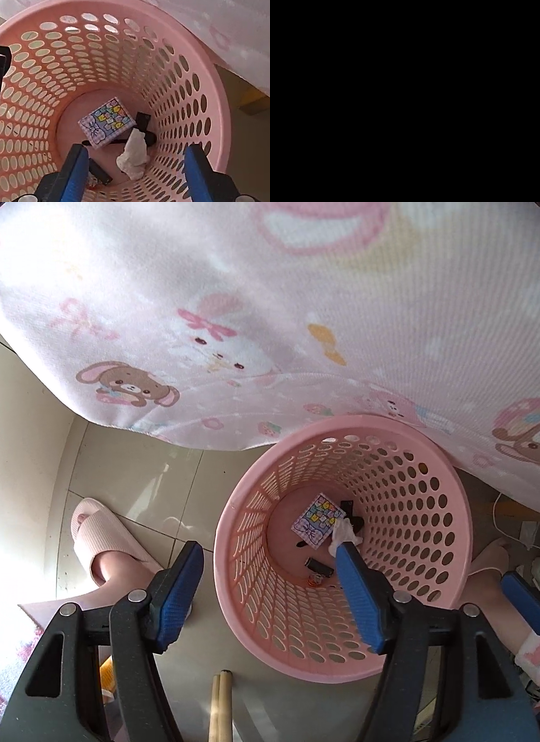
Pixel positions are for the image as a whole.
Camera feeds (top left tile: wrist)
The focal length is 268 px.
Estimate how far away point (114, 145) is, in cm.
41.6
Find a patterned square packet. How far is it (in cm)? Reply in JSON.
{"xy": [106, 121], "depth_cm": 40.0}
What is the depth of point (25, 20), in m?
0.232
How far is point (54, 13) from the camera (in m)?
0.242
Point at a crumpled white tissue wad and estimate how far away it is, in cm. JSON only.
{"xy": [134, 153], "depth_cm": 39.8}
